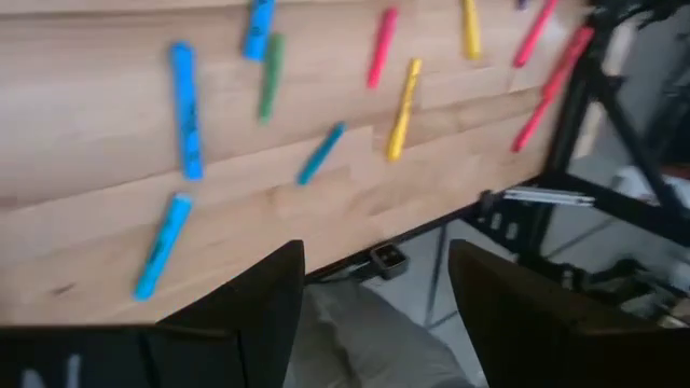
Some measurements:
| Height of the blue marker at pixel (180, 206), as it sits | 0.6 inches |
